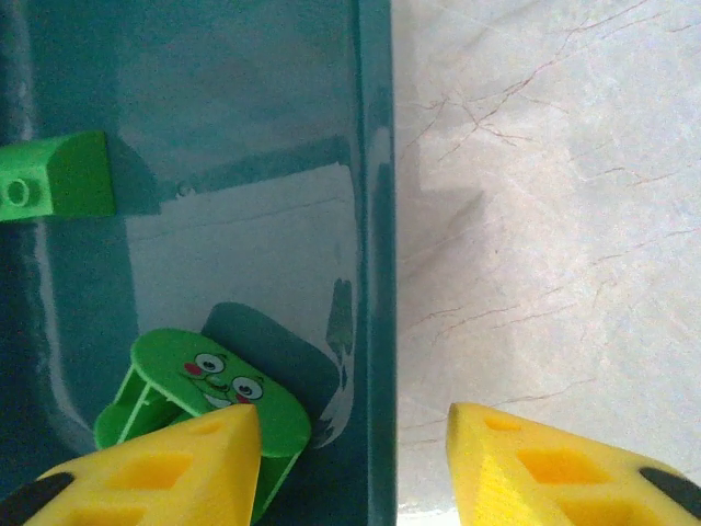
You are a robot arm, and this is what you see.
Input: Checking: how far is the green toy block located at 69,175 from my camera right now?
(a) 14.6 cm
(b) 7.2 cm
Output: (a) 14.6 cm
